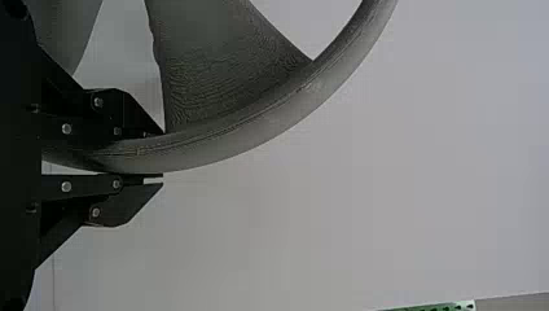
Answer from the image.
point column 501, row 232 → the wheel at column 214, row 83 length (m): 0.364
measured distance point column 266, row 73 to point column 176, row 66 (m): 0.045
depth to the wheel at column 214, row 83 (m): 0.135
